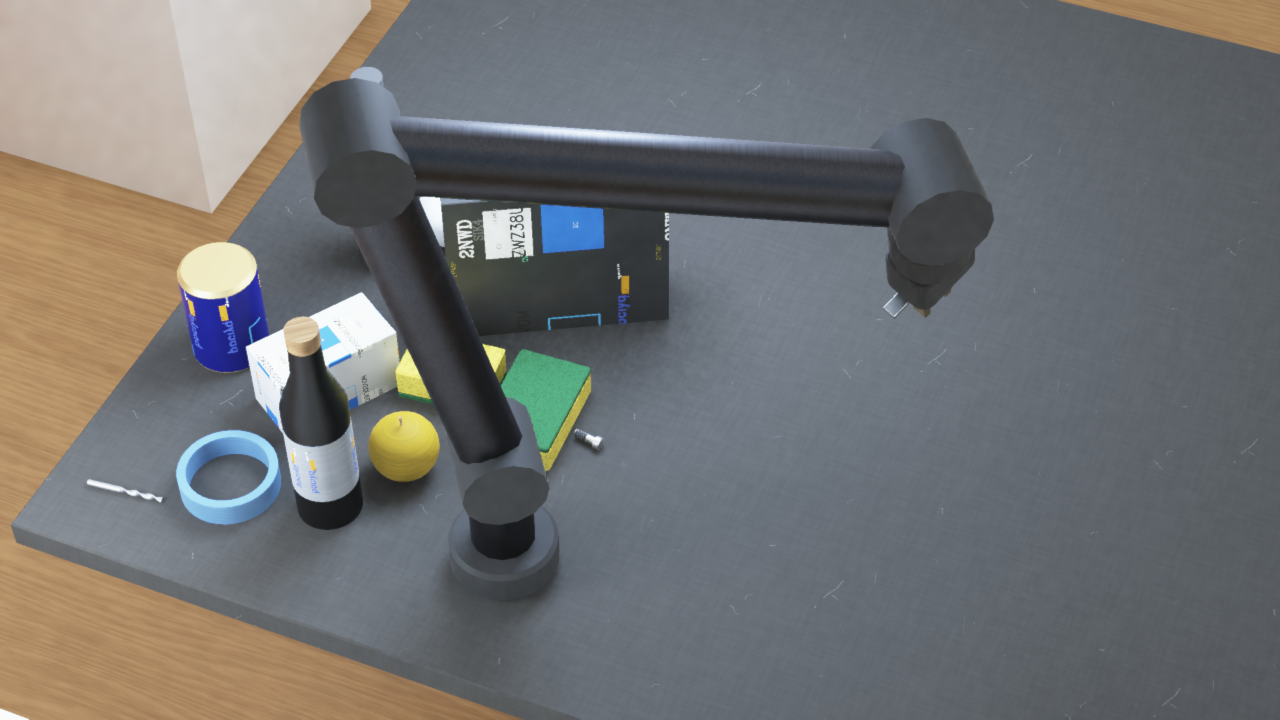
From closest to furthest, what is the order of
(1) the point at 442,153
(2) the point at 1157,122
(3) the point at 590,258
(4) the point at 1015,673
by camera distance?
(1) the point at 442,153
(4) the point at 1015,673
(3) the point at 590,258
(2) the point at 1157,122

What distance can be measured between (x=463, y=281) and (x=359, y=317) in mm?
105

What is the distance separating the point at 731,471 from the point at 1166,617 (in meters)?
0.411

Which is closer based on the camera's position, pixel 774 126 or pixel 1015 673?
pixel 1015 673

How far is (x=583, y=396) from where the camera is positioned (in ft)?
7.162

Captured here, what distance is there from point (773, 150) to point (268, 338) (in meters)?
0.656

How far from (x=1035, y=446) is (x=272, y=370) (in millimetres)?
709

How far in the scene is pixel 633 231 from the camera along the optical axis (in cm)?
217.5

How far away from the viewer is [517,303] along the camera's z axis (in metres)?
2.228

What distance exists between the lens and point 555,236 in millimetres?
2169

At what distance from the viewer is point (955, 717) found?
6.402ft

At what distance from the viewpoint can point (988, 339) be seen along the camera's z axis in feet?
7.375

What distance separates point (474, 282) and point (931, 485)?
18.52 inches

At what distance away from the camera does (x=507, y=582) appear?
2.016m

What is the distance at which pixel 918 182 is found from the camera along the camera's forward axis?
1677 millimetres

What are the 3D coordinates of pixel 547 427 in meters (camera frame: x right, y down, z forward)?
(-0.085, 0.062, 2.133)

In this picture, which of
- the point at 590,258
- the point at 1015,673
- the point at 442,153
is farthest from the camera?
the point at 590,258

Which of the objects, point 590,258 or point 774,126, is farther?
point 774,126

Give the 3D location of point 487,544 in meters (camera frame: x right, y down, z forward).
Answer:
(-0.132, 0.160, 2.012)

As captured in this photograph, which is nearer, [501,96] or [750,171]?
[750,171]

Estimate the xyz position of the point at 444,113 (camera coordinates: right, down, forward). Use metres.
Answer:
(-0.209, -0.264, 2.479)

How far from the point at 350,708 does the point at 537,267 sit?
2.792 feet

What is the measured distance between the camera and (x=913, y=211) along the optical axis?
167.0cm
